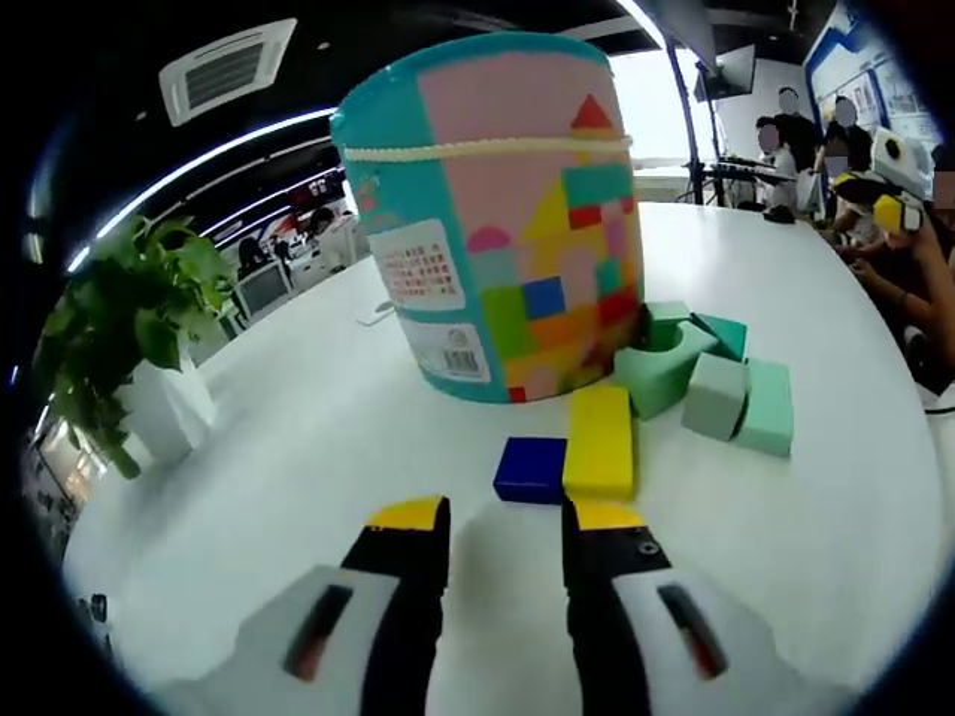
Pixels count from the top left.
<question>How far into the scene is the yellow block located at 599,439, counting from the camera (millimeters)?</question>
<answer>136 millimeters</answer>
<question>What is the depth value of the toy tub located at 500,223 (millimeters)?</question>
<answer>131 millimeters</answer>
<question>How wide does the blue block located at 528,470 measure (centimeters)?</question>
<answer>2.8 centimeters</answer>
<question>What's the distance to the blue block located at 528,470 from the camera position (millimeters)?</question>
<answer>133 millimeters</answer>
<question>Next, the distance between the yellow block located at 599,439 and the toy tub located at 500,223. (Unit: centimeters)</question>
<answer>10.8 centimeters</answer>
